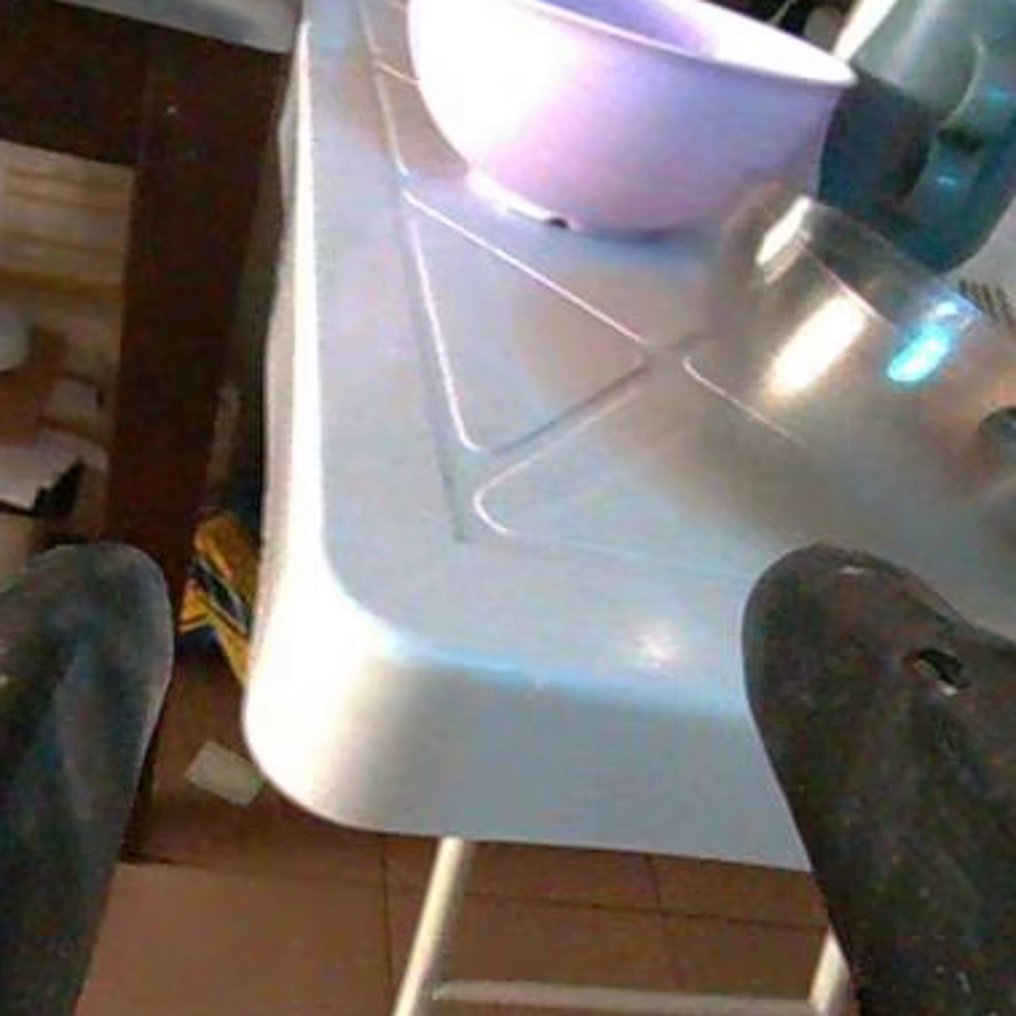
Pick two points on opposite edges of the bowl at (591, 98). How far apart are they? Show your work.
Real span ≈ 13.1 cm
Edge pixels: (410, 42), (817, 169)
Span in the image = √((817 − 410)² + (169 − 42)²) = 426 px
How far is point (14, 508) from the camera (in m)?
0.89
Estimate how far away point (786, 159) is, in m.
0.32
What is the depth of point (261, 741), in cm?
20.1
